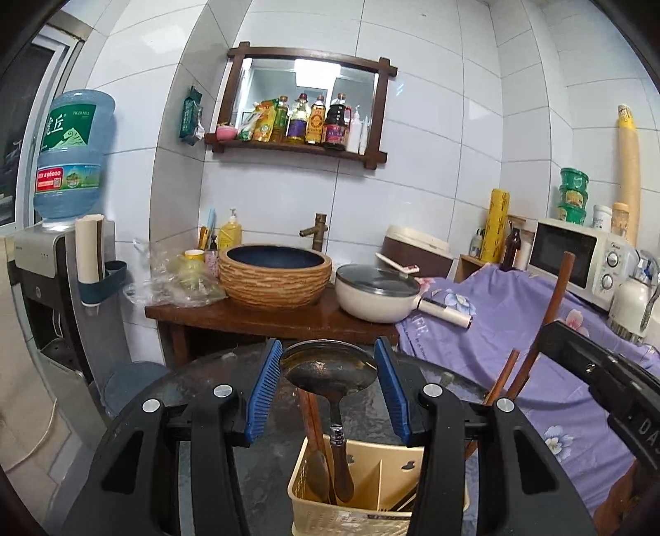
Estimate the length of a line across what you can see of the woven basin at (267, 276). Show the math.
Actual span ≈ 34.8 cm
Edges: (219, 276), (330, 276)
Span in the image = 330 - 219 = 111 px
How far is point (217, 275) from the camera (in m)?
0.806
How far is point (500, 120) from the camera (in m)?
0.985
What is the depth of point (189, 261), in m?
0.770
